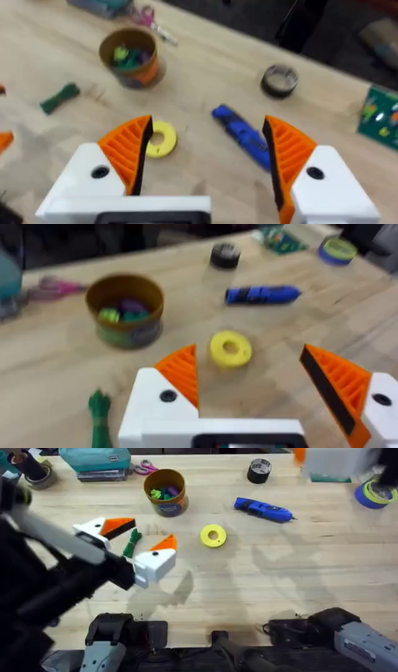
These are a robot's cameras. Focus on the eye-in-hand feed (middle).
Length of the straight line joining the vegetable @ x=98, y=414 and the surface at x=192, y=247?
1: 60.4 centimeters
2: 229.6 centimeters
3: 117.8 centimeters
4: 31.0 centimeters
1
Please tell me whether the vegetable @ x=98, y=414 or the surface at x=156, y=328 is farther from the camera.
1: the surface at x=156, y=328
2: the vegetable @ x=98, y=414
1
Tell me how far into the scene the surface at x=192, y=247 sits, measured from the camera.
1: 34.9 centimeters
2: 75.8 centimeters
2
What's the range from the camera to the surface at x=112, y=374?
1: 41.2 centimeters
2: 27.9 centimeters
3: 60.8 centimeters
1
